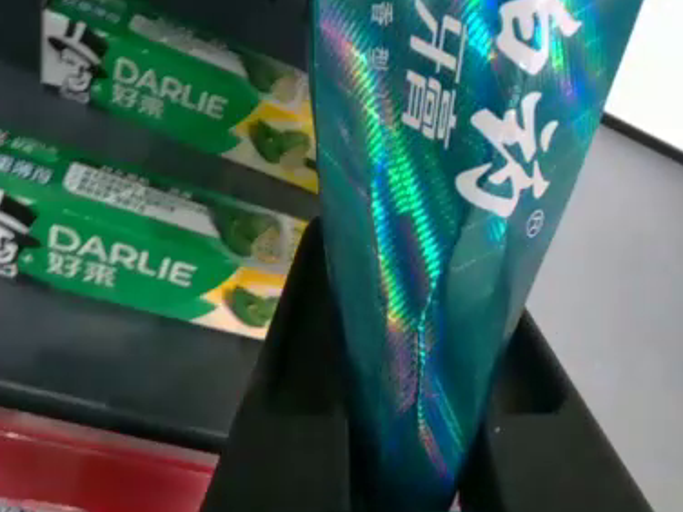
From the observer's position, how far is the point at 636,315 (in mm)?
1919

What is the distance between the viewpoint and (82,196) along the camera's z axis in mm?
219

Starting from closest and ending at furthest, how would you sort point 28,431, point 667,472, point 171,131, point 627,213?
1. point 28,431
2. point 171,131
3. point 667,472
4. point 627,213

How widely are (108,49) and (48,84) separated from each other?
42mm

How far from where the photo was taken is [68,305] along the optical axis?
245mm

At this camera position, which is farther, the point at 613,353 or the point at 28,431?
the point at 613,353

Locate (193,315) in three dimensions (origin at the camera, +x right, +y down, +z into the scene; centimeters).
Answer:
(-6.4, 2.5, 25.7)

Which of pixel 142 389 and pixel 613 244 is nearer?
pixel 142 389

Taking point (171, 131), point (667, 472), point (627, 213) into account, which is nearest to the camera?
point (171, 131)

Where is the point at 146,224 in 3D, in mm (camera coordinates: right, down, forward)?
(-73, -12, 224)

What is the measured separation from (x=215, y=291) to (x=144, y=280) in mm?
28

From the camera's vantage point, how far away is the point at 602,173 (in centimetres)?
218.4

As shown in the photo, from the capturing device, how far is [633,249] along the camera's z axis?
2049 millimetres

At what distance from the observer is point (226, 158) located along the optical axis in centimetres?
32.5

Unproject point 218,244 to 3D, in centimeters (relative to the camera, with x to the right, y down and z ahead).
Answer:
(-4.8, -0.5, 23.2)

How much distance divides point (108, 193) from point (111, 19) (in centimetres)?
10.8

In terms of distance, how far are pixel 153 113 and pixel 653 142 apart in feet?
8.47

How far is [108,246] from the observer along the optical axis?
0.23m

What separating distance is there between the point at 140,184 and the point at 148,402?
0.283 feet

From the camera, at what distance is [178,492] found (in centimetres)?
23.9

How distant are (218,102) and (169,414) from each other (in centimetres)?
15.4

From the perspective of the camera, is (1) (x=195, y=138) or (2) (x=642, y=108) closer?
(1) (x=195, y=138)

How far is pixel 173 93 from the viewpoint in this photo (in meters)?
0.30
